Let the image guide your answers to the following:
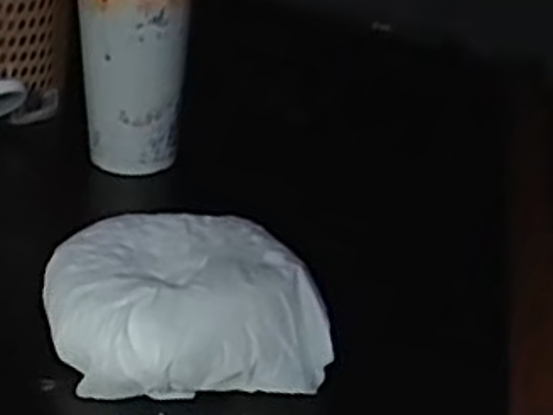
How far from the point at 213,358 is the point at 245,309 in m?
0.03

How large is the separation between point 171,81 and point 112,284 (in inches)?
7.26

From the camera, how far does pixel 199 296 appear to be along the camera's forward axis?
426 mm

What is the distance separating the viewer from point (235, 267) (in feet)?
1.48

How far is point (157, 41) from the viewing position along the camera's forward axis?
1.880 ft

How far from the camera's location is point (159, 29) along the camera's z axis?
0.57 metres

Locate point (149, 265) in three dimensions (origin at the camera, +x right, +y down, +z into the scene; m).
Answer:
(-0.060, 0.027, 0.461)

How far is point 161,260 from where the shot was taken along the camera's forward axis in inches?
18.29

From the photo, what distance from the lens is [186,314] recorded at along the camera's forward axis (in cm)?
41.7

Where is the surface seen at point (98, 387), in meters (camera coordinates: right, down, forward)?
(-0.077, 0.078, 0.418)

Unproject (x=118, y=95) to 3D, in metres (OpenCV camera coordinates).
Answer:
(-0.095, -0.068, 0.588)

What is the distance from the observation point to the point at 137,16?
0.56 meters

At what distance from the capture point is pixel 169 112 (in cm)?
59.3

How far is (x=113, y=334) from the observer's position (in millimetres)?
411
